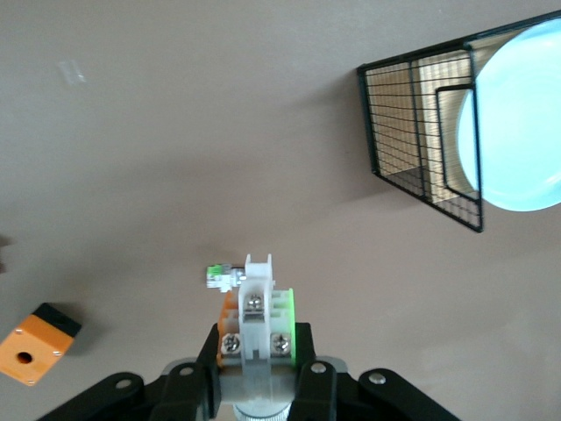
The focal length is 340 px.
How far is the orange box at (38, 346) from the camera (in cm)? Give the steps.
Actual size: about 7.3 cm
Endpoints: (17, 325), (55, 363)
Apparent size = sqrt((55 - 17)^2 + (363 - 325)^2) = 54 px
Depth = focal length * actual size / apparent size = 340 * 7.3 / 54 = 46.0 cm
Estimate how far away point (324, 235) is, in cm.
54.5
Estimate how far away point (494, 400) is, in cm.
72.4
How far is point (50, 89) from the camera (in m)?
0.431
